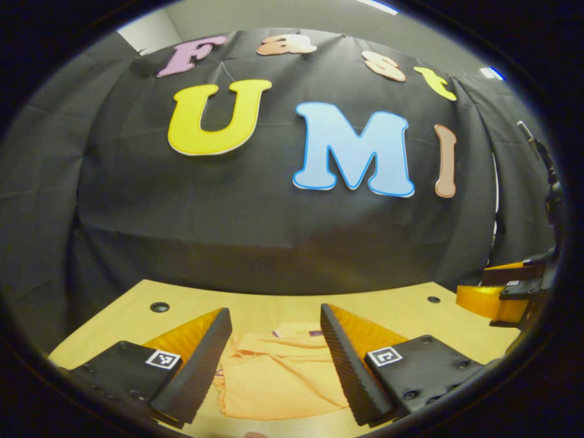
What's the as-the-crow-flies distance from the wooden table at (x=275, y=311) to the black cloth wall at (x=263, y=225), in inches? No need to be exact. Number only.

11

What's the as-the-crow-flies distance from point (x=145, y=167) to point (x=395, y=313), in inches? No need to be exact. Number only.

38

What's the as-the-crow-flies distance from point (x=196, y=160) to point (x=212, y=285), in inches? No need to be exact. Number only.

18

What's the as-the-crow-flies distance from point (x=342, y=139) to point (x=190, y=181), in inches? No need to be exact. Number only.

19

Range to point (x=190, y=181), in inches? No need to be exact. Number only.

21

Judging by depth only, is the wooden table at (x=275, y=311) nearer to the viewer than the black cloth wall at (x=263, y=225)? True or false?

True.

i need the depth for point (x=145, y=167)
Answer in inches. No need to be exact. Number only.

19

